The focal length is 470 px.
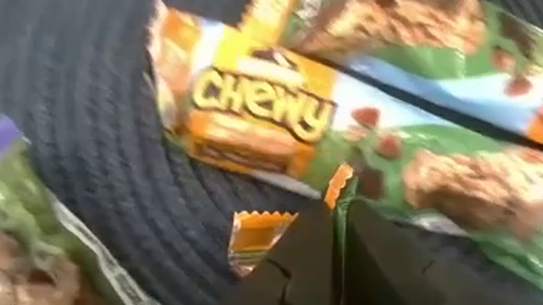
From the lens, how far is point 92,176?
11.9 cm

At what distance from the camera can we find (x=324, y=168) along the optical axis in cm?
11.9

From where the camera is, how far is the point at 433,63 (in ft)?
0.43

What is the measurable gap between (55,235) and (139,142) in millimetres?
32

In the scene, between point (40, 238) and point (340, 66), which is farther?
point (340, 66)

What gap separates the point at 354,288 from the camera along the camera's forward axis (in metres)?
0.08

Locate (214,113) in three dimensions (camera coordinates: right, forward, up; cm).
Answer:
(-1.4, 11.5, 1.0)

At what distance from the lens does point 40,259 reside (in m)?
0.10

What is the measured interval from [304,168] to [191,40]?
4.3 centimetres

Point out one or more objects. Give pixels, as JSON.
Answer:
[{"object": "orange-wrapped granola bar", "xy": [264, 235]}]

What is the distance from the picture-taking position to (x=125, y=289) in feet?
0.36

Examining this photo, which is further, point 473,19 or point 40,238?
point 473,19

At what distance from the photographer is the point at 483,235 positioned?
12.8cm

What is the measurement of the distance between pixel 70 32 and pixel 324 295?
0.328ft

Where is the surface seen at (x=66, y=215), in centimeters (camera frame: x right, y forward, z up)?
(-4.6, 10.6, -1.4)

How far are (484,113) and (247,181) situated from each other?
0.07 metres

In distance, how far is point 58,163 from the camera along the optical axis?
4.64 inches

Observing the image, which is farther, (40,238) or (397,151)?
(397,151)
